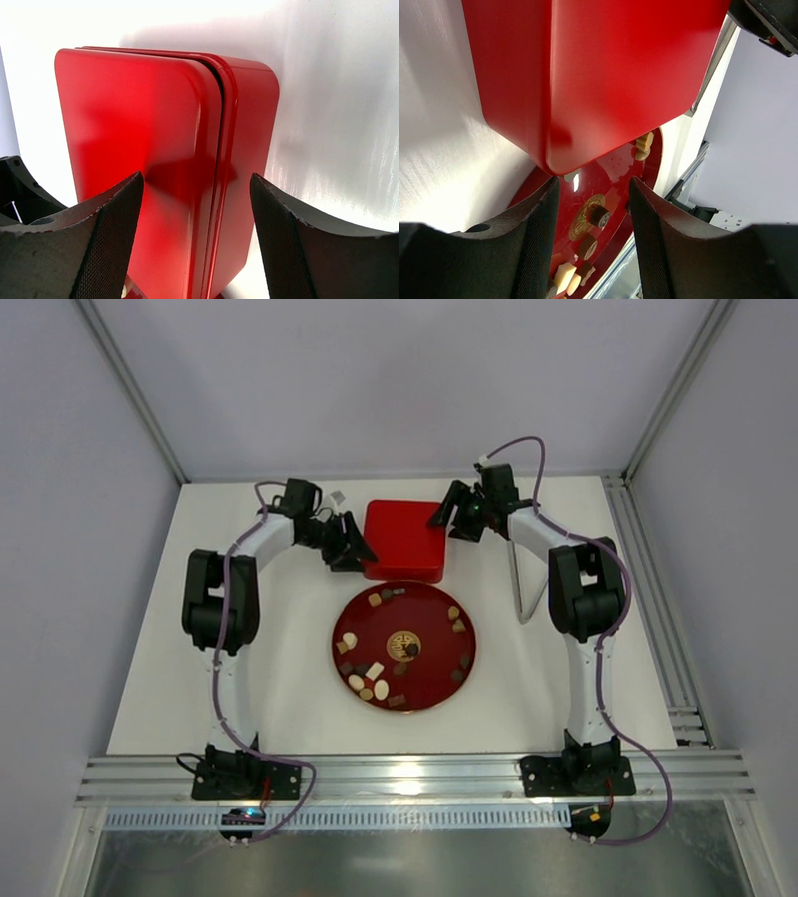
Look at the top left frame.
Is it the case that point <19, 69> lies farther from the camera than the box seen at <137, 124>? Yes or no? yes
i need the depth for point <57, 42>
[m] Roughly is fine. 0.37m
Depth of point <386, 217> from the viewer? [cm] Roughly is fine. 14cm
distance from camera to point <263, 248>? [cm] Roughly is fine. 12cm
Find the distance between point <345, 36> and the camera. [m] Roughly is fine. 0.13m
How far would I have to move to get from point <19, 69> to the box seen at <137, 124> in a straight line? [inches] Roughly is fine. 21in
